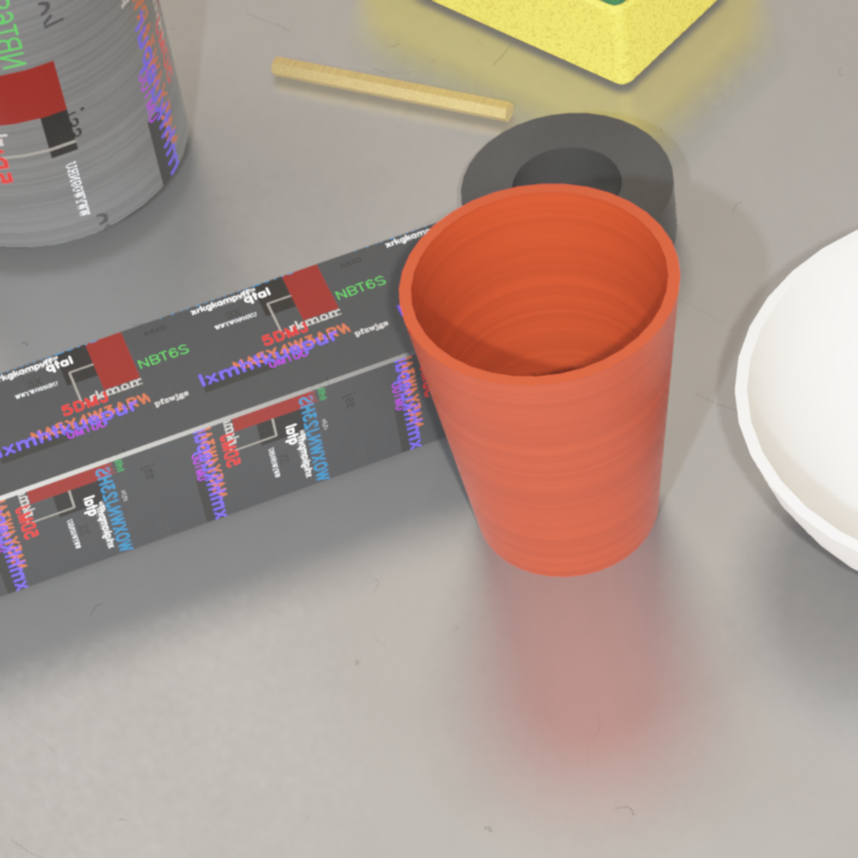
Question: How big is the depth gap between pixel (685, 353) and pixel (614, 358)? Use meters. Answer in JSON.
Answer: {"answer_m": 0.117}

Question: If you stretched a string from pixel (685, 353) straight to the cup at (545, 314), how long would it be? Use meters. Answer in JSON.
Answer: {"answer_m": 0.065}

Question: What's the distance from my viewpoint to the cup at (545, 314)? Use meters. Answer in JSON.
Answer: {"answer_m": 0.791}

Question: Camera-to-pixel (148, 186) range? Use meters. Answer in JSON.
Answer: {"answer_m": 0.897}

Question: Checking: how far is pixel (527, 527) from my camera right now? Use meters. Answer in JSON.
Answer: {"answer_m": 0.775}

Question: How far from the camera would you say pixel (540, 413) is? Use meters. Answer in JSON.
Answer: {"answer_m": 0.730}

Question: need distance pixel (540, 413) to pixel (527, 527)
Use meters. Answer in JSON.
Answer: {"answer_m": 0.054}

